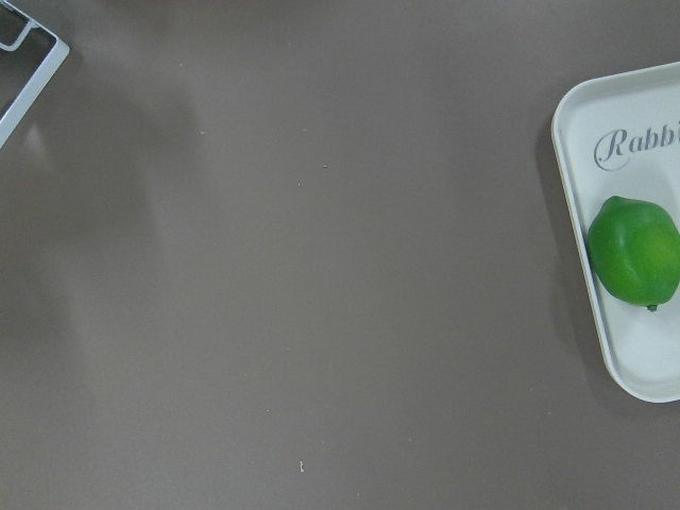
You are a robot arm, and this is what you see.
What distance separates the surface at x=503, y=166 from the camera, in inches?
13.6in
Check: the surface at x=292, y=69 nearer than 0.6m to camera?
yep
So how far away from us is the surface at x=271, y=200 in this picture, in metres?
0.347m
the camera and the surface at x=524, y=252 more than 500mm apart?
nope
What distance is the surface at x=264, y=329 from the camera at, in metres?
0.342m
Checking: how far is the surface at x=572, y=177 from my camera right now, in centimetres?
34.2cm
